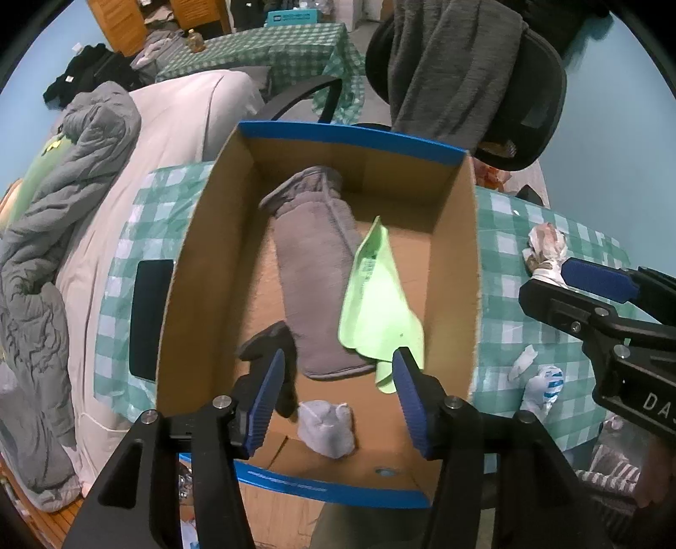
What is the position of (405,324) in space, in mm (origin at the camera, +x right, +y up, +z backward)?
(66, -37, -241)

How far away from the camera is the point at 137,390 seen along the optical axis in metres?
0.254

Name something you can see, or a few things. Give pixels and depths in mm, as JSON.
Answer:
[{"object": "cardboard box", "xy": [190, 270], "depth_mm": 197}, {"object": "long grey sleeve", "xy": [315, 275], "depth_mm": 237}, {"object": "green cloth", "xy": [376, 304], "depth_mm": 247}]

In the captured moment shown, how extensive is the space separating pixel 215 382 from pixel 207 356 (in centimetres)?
4.1

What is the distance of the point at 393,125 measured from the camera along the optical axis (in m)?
0.560

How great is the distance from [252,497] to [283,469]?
0.157 m

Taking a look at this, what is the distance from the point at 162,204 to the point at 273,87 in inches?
50.78

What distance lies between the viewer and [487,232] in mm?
301

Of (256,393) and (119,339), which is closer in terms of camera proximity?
(256,393)

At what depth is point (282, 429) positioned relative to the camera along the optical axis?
0.252 m

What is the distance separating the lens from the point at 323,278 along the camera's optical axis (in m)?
0.238

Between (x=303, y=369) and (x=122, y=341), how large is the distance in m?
0.267

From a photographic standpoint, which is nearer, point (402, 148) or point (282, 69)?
point (402, 148)

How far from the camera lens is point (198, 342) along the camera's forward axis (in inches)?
8.62

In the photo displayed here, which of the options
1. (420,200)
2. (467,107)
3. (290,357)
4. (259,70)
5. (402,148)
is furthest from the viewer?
(259,70)

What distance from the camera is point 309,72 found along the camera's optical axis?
41.51 inches

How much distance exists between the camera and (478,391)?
0.259 meters

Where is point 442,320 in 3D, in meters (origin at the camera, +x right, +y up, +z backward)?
(0.098, -0.033, -0.227)
